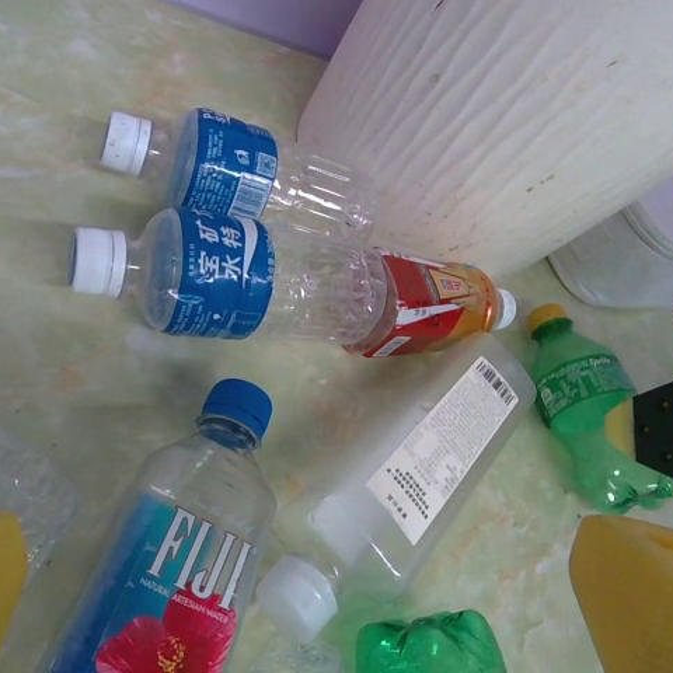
> Picture this frame reflected across its vertical center line. On which side of the blue-capped bottle at <164, 603>, right or left, does the green bottle at <578, 375> land?
A: right
B: left
B
> Suppose the green bottle at <578, 375> is to be moved into the blue-capped bottle at <164, 603>'s column of the photo. Is the needed shift toward the right?
A: no
B: yes
A
> Suppose a depth sensor read the blue-capped bottle at <164, 603> as exactly as far away as the green bottle at <578, 375>, and the reading for the green bottle at <578, 375> was accurate. Was the reading for the blue-capped bottle at <164, 603> too high or too low?
A: too high
B: too low
A
